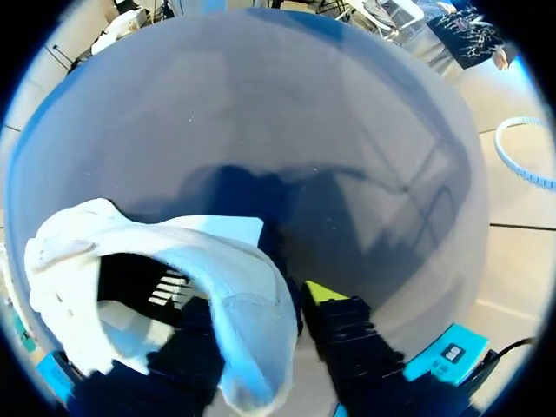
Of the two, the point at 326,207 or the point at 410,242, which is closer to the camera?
the point at 326,207

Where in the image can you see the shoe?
(243, 287)

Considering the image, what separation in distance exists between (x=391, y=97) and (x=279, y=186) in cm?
20.2

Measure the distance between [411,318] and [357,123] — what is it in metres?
0.285

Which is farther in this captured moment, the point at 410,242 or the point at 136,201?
the point at 410,242

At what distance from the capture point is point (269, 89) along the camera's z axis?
0.147 metres

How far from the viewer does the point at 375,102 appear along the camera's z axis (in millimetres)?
169

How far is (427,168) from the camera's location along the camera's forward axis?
0.610ft

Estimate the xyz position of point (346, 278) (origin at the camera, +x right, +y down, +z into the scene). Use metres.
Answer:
(0.069, 0.065, 0.164)

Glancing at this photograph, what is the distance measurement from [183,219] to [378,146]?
0.668 ft

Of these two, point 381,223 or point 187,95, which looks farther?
point 381,223

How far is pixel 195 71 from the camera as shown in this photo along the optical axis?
13.3 cm

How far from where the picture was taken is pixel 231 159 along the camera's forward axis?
144mm

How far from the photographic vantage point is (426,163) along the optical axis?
0.607 ft

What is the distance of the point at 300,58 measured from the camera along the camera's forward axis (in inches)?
5.98

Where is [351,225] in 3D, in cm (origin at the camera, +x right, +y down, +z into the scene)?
(7.1, 1.2, 16.4)

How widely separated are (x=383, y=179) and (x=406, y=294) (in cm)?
15.7

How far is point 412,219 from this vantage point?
179 mm
